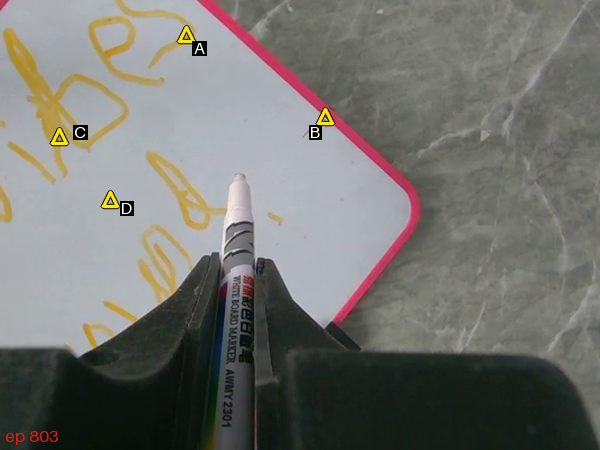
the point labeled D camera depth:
0.273 m.
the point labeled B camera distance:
0.302 m.
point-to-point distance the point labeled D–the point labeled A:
0.105 m.
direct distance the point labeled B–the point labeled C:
0.157 m.
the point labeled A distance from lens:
0.268 m.
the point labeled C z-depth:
0.258 m.
